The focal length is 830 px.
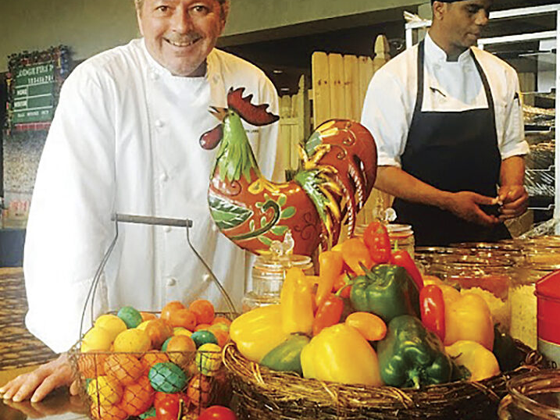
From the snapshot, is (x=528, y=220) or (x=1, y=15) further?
(x=1, y=15)

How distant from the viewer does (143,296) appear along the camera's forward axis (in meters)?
1.99

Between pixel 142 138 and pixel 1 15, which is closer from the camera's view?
pixel 142 138

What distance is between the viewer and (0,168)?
44.2 ft

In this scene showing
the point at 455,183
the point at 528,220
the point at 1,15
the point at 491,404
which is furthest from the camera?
the point at 1,15

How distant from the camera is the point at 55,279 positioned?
1689mm

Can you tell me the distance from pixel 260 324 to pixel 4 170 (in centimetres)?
984

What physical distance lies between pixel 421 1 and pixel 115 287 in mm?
3726

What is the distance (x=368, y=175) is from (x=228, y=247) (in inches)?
28.4

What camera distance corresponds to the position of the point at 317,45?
28.5ft

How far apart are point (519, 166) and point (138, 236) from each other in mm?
1477

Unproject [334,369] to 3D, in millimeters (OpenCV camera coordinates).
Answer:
(60, 177, 921)

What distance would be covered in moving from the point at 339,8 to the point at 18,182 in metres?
5.96

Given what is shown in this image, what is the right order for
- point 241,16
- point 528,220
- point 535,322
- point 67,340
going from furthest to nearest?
point 241,16 → point 528,220 → point 67,340 → point 535,322

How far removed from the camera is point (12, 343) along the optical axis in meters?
5.07

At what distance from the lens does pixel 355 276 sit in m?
1.11

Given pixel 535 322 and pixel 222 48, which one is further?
pixel 222 48

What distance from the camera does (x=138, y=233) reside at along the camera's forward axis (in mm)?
1974

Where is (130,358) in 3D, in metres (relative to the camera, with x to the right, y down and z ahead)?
(-0.21, 0.21, 1.14)

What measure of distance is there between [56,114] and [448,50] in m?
1.50

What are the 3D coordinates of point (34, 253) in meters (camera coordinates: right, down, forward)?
(-0.52, 0.09, 1.75)

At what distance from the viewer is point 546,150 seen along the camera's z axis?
4.12m

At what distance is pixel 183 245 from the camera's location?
199 centimetres
